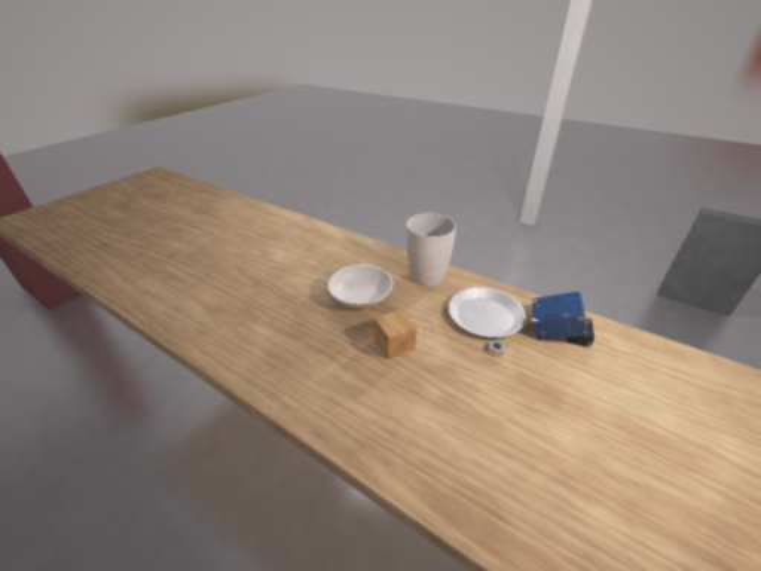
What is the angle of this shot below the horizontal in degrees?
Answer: 37°.
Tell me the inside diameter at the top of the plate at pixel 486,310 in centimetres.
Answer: 13.9 centimetres.
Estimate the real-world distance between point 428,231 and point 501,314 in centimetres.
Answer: 23.6 centimetres.
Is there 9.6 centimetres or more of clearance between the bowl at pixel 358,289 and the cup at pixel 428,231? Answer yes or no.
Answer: No.
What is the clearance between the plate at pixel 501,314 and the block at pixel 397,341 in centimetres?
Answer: 9.4 centimetres.
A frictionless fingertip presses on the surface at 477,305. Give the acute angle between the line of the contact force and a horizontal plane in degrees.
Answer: 89°.
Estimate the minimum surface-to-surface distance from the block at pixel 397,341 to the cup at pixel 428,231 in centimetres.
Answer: 13.6 centimetres.
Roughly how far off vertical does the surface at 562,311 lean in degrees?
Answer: 65°.
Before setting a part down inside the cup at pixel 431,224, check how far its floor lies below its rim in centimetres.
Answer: 12.4 centimetres.
